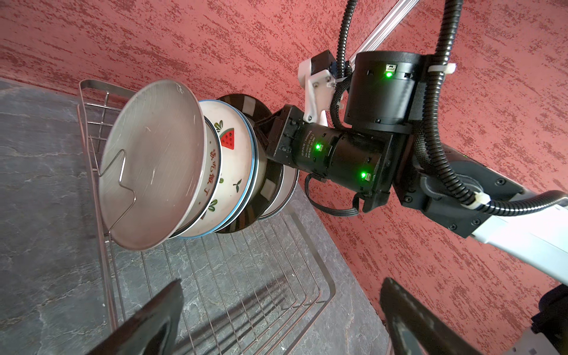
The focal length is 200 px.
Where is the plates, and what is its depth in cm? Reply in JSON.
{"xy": [154, 160], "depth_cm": 26.4}
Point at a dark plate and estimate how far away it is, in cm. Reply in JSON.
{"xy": [237, 103], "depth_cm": 33.6}
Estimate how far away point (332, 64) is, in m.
0.248
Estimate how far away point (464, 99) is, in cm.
55.8
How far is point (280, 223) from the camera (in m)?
0.556
